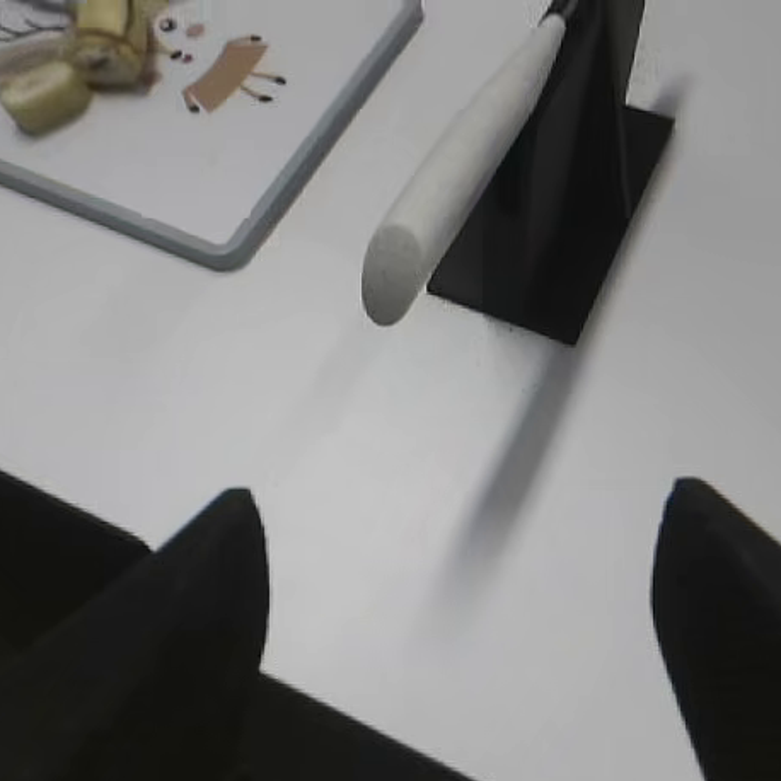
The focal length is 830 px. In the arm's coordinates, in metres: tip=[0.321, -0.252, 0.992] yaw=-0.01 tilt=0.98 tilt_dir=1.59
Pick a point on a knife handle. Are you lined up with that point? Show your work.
Knife handle: pixel (459, 161)
Spot straight below the gripper: (486, 764)
Offset right in the picture ≈ -0.002 m
Offset up in the picture ≈ 0.151 m
Picture right, in the arm's axes = (cos(yaw), sin(yaw)) = (cos(-0.01), sin(-0.01)) = (1.000, -0.010)
Picture up, in the arm's axes = (-sin(yaw), cos(yaw)) = (0.010, 1.000)
Move = offset right × picture right + offset up × picture up = -0.002 × (1.000, -0.010) + 0.151 × (0.010, 1.000) = (0.000, 0.151) m
Target = tip + move = (0.321, -0.252) + (0.000, 0.151) = (0.321, -0.101) m
Length of the move = √(0.000² + 0.151²) = 0.151 m
Lined up (within 0.02 m)? 0.151 ≥ 0.02, so no
